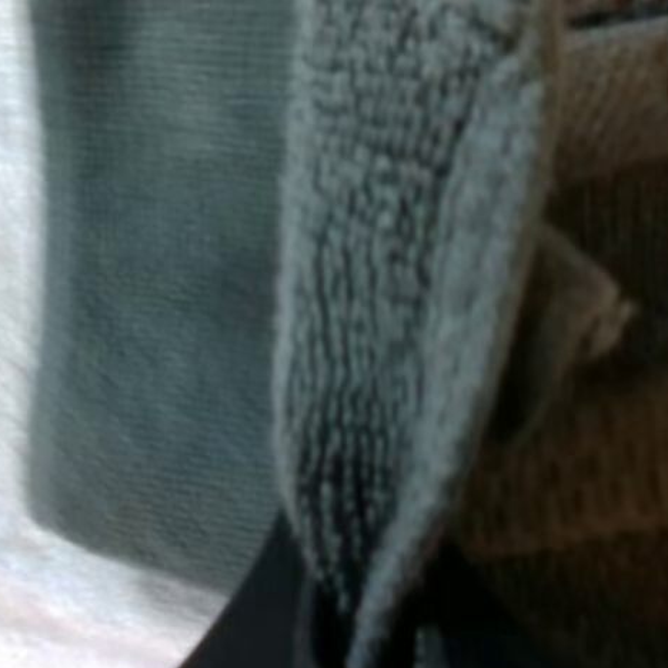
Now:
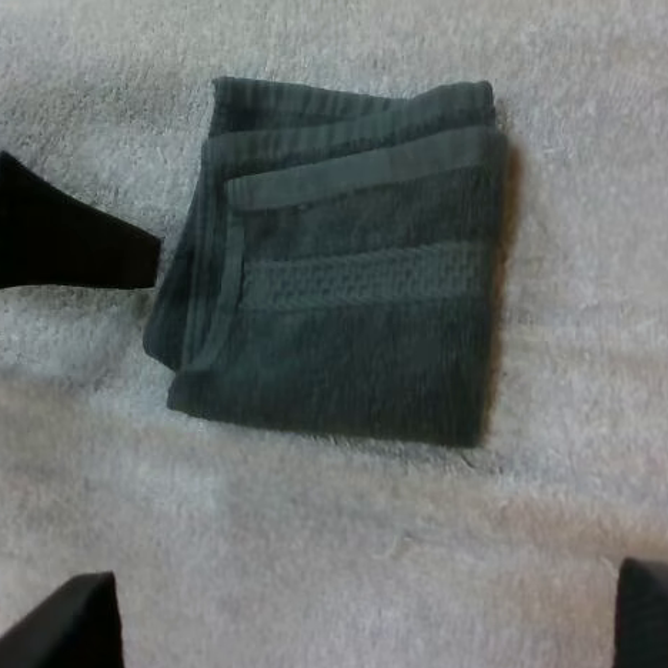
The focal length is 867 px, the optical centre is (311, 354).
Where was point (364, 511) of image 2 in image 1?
out of view
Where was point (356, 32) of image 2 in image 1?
out of view
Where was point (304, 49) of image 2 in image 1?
out of view
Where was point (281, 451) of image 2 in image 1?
out of view
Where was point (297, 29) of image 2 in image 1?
out of view
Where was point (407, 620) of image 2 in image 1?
out of view
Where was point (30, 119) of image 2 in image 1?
out of view
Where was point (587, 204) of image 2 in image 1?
out of view
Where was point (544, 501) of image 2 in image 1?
out of view
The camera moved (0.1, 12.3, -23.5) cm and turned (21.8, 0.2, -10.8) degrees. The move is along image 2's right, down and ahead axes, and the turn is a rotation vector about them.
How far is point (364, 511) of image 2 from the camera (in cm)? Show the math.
Same point in image 1: out of view, so can't triangulate
Estimated depth ~ 35.4 cm
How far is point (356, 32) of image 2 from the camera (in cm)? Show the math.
Same point in image 1: out of view, so can't triangulate
Estimated depth ~ 38.3 cm
